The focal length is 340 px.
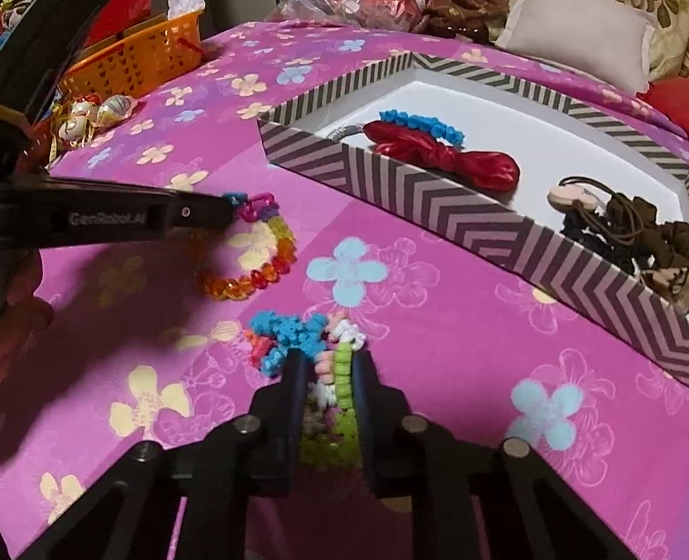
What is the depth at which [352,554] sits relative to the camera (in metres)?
0.09

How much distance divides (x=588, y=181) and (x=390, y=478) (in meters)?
0.23

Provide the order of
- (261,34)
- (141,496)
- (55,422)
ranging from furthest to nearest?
(261,34) > (55,422) > (141,496)

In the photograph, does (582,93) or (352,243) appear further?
(582,93)

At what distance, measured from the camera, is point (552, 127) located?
25.5 centimetres

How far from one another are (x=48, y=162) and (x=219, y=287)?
0.46 metres

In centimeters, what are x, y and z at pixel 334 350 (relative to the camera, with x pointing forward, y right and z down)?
(12.9, -0.4, 2.8)

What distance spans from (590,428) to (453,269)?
0.10 metres

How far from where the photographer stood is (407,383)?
0.13 metres

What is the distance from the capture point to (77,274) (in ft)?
0.59

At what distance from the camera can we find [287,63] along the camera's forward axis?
430 millimetres

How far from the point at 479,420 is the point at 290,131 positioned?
0.19 m

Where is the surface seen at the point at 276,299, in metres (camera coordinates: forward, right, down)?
(0.157, -0.032, 0.009)

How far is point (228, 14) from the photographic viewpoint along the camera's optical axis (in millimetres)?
1267

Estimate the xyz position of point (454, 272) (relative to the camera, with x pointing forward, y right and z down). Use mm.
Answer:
(160, 55, -4)

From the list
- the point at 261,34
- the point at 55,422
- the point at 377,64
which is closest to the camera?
the point at 55,422

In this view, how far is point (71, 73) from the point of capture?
31.2cm

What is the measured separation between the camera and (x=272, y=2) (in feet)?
3.61

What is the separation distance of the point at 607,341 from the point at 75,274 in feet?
1.07

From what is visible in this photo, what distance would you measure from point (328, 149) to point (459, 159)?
0.260ft

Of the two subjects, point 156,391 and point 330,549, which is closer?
point 330,549

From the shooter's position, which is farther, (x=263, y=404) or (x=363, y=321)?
(x=363, y=321)

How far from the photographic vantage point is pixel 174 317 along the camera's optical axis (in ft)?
0.50
